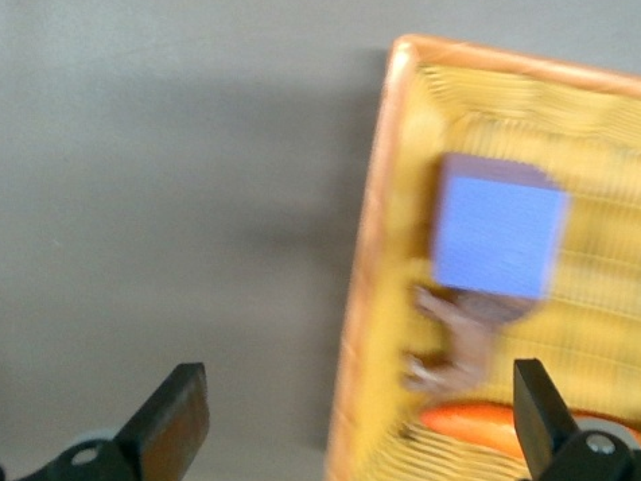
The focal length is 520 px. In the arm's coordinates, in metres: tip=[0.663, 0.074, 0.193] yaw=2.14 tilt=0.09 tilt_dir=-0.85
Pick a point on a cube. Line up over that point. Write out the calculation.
Cube: at (500, 224)
Spot straight below the gripper: (394, 254)
Offset right in the picture ≈ 0.056 m
Offset up in the picture ≈ 0.022 m
Picture right, in the arm's axes = (cos(yaw), sin(yaw)) = (cos(2.14), sin(2.14)) = (-0.539, 0.842)
Picture up, in the arm's axes = (-sin(yaw), cos(yaw)) = (-0.842, -0.539)
Move = offset right * picture right + offset up * picture up = 0.056 * (-0.539, 0.842) + 0.022 * (-0.842, -0.539) = (-0.049, 0.035) m
Goal = tip + move = (0.663, 0.074) + (-0.049, 0.035) = (0.614, 0.109) m
Length of the move = sqrt((-0.049)^2 + 0.035^2) = 0.060 m
Lined up before the move (within 0.02 m)? 0.060 >= 0.02, so no
